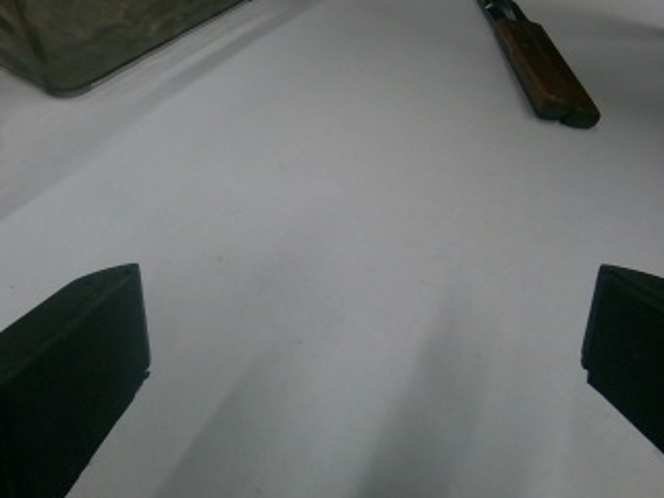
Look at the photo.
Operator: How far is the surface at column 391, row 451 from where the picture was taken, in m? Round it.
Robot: 0.12 m
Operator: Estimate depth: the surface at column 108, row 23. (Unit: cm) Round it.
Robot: 19 cm
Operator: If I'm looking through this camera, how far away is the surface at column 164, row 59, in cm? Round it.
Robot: 22 cm
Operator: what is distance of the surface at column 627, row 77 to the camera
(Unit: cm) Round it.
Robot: 28 cm
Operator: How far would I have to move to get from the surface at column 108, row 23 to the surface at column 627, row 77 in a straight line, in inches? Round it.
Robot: 12 in
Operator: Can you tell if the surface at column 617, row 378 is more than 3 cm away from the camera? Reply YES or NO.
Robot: YES
